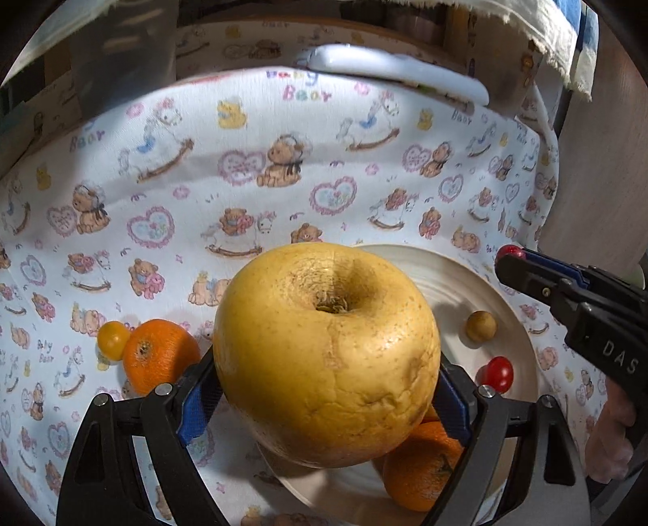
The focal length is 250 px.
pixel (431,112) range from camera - 0.14 metres.
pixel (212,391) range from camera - 0.08 metres.
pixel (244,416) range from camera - 0.07 metres.
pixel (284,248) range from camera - 0.09 metres.
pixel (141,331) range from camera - 0.11 metres.
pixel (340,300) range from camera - 0.08 metres.
